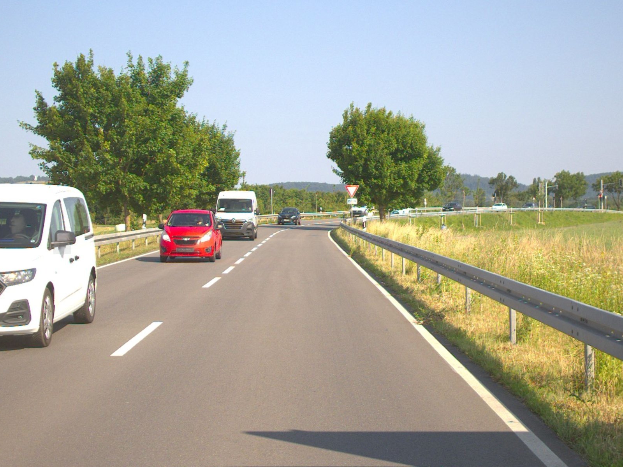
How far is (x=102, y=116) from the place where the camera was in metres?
66.6

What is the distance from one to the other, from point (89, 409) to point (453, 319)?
840cm

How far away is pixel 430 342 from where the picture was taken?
1539 centimetres

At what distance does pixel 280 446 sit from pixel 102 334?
7.83 m

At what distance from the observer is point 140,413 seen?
10018mm

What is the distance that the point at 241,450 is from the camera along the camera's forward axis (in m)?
8.48

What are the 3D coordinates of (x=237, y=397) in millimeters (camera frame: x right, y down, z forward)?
(-603, 1325, 10828)

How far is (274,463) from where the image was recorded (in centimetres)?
811

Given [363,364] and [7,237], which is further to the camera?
[7,237]

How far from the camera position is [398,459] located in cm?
825

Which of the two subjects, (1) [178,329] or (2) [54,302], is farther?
(1) [178,329]

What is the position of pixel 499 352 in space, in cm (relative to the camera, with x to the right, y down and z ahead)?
(193, 121, 1370)

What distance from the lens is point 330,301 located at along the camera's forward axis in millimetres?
21930

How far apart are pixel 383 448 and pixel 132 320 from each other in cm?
976

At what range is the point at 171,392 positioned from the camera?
1114 centimetres

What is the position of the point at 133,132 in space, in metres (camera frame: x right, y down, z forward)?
(-9.01, -5.07, 67.60)

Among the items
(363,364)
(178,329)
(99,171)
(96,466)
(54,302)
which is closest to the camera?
(96,466)

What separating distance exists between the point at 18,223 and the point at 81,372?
19.6 ft

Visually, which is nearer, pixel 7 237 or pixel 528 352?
pixel 528 352

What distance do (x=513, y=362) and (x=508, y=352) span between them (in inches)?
41.1

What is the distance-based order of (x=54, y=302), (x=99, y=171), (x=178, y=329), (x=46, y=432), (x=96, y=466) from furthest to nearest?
1. (x=99, y=171)
2. (x=178, y=329)
3. (x=54, y=302)
4. (x=46, y=432)
5. (x=96, y=466)

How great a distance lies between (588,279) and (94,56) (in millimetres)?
50797

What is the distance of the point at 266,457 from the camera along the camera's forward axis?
27.3 feet
